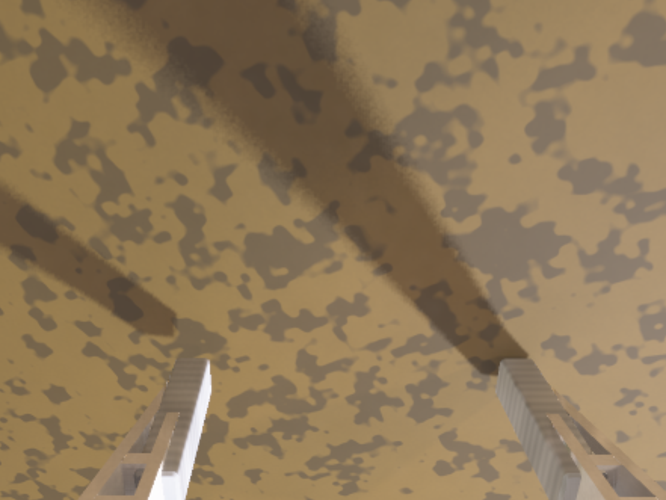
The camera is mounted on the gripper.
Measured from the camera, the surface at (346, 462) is 5 inches away.
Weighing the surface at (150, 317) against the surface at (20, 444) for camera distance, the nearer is the surface at (150, 317).
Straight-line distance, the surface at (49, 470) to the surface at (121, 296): 3 inches.
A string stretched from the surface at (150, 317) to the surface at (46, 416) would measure 2 inches.
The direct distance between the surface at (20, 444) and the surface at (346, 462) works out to 3 inches.
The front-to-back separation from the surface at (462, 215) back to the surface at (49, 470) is 2 inches.
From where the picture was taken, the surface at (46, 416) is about 5 inches away.
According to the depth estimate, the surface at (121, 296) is 4 inches from the camera.
